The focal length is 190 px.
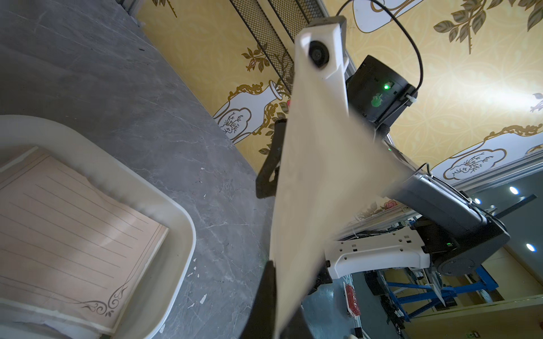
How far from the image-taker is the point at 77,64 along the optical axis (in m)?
0.330

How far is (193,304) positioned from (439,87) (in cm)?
75.8

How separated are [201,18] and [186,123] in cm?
29.7

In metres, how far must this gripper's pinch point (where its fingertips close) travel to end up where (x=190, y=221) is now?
0.238

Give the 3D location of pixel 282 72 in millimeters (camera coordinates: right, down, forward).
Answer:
(29, -258, 569)

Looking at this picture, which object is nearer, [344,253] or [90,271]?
[90,271]

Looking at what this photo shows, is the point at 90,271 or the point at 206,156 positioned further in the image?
the point at 206,156

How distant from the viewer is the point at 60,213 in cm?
22.1

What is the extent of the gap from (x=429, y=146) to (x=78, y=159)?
2.721 ft

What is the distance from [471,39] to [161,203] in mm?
775

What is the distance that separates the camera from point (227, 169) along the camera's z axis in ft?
1.766

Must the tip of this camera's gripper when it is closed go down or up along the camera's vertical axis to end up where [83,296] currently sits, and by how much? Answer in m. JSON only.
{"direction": "down", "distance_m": 0.087}

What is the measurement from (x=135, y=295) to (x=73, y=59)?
1.250ft

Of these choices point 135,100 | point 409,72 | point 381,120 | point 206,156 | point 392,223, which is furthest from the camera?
point 392,223

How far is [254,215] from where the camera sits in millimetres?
543

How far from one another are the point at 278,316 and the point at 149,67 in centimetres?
57.9

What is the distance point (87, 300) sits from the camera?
0.212 m

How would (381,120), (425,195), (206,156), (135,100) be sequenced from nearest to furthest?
1. (381,120)
2. (425,195)
3. (135,100)
4. (206,156)

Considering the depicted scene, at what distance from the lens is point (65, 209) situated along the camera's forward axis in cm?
22.5

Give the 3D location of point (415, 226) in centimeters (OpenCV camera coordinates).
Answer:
(28.8, 11.9, 38.3)

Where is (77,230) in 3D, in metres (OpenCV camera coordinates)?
(-0.235, 0.074, 0.227)

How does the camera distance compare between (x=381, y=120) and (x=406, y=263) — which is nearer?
(x=381, y=120)

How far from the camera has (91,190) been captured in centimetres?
24.7

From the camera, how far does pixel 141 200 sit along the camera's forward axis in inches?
10.89

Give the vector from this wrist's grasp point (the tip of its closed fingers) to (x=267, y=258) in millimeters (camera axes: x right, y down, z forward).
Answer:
(-13, 185, 407)

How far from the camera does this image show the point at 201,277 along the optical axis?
0.336m

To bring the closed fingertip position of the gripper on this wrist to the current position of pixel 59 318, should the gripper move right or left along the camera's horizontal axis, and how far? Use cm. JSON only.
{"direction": "left", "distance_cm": 21.8}
